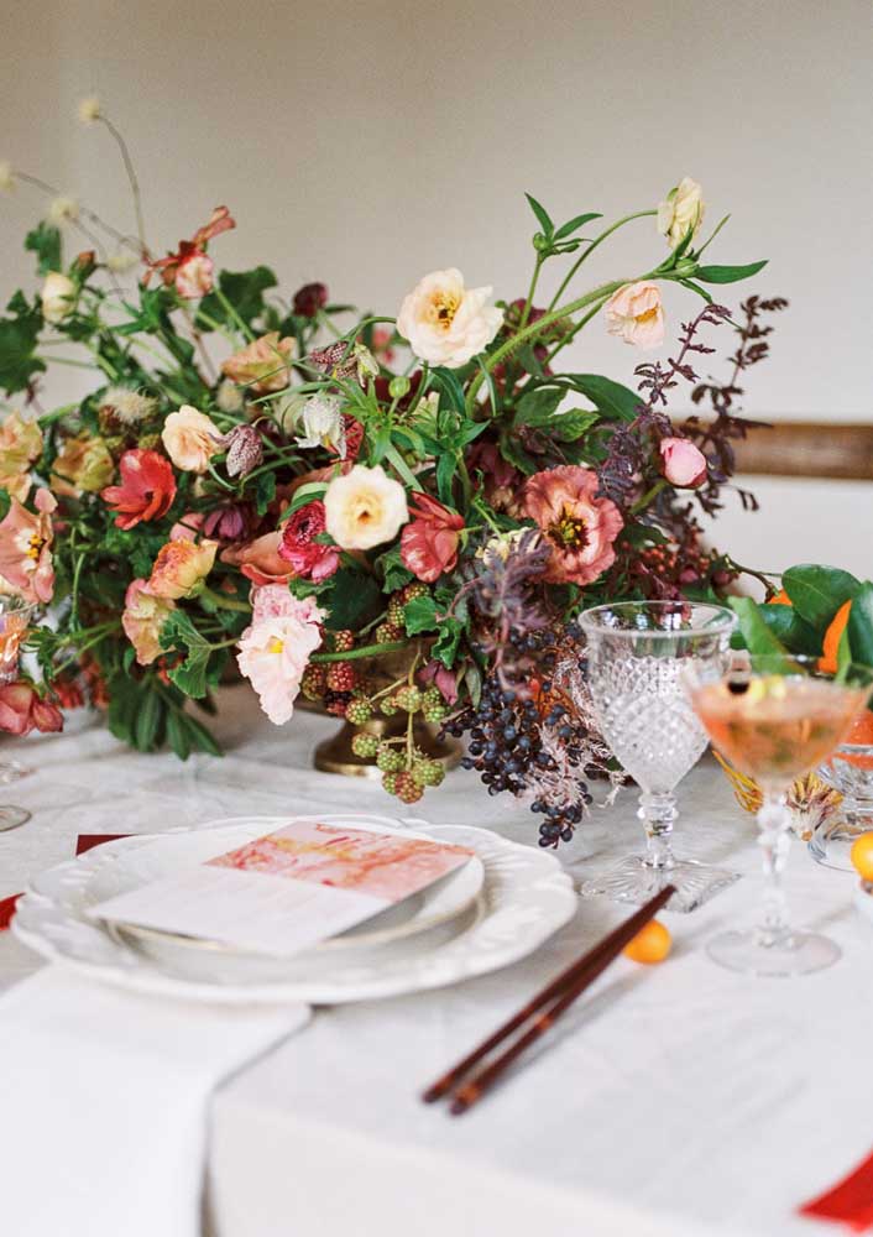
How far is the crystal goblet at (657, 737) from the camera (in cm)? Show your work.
Edges: (670, 600), (672, 911)
Physical size ≈ 20.5 cm
Size in the image = sqrt((672 - 670)^2 + (911 - 600)^2) = 311 px
Focal length ≈ 1340 px
Distance = focal length * physical size / size in the image = 1340 * 20.5 / 311 = 88.3 cm
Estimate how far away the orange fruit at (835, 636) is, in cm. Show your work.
Edges: (844, 602), (829, 673)
Physical size ≈ 5.2 cm
Size in the image = sqrt((844 - 829)^2 + (673 - 602)^2) = 73 px
Distance = focal length * physical size / size in the image = 1340 * 5.2 / 73 = 95.5 cm
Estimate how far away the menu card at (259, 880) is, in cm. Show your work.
Edges: (90, 914), (473, 852)
Physical size ≈ 23.0 cm
Size in the image = sqrt((473 - 90)^2 + (914 - 852)^2) = 388 px
Distance = focal length * physical size / size in the image = 1340 * 23.0 / 388 = 79.4 cm
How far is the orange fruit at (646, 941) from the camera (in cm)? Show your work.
Edges: (630, 961), (666, 926)
Physical size ≈ 2.9 cm
Size in the image = sqrt((666 - 630)^2 + (961 - 926)^2) = 50 px
Distance = focal length * physical size / size in the image = 1340 * 2.9 / 50 = 77.7 cm
